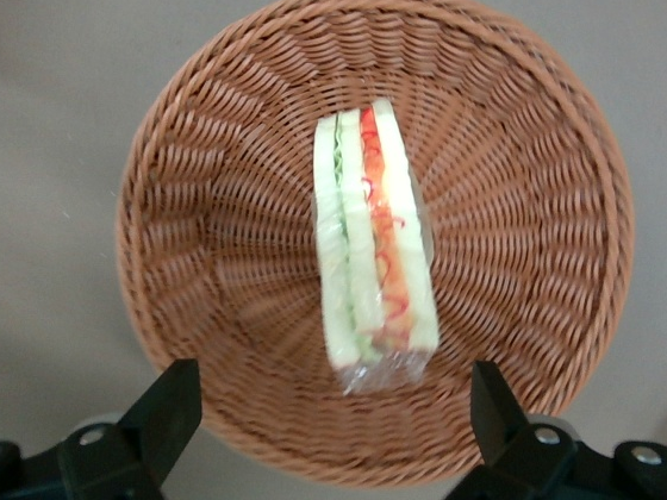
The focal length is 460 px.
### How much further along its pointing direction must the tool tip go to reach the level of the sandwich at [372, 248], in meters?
about 0.054 meters

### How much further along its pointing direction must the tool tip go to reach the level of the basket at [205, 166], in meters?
about 0.137 meters

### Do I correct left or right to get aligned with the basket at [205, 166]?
left

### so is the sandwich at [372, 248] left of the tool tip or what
no

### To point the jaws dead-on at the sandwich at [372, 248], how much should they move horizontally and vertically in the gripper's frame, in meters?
0.012 meters right, 0.031 meters up

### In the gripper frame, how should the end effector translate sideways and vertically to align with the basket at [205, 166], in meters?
0.092 meters left, 0.065 meters up

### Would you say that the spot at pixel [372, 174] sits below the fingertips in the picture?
no

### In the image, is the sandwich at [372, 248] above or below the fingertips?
above

